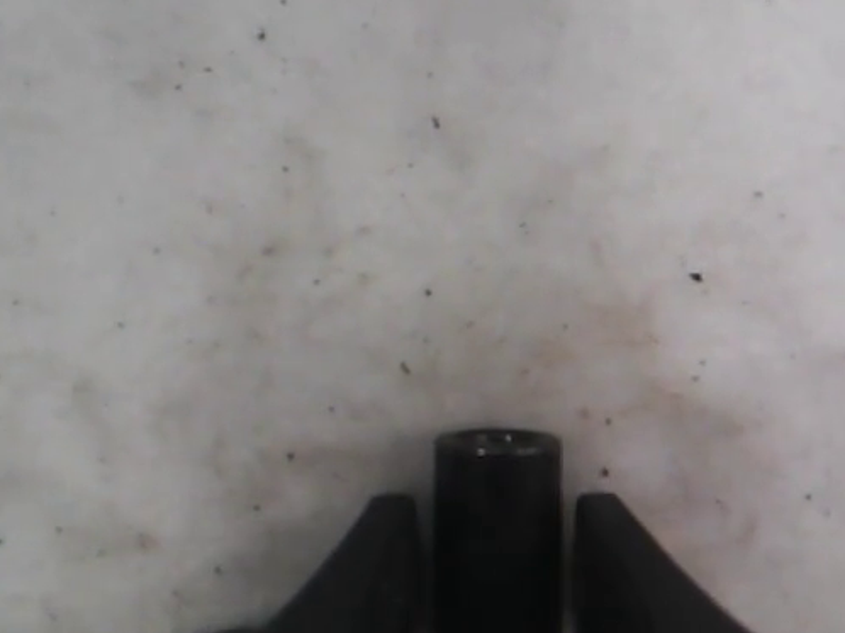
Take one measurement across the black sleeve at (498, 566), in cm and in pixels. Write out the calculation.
Actual span ≈ 1.7 cm
Edges: (431, 566), (562, 566)
Apparent span = 562 − 431 = 131 px
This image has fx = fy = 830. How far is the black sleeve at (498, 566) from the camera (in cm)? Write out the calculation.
Distance = focal length × actual span / apparent span = 830 × 1.7 / 131 = 10.8 cm
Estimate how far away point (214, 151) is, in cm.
11.4
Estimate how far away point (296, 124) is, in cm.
11.5
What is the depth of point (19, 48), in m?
0.112
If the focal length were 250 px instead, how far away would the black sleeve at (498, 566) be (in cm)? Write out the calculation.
Distance = focal length × actual span / apparent span = 250 × 1.7 / 131 = 3.2 cm
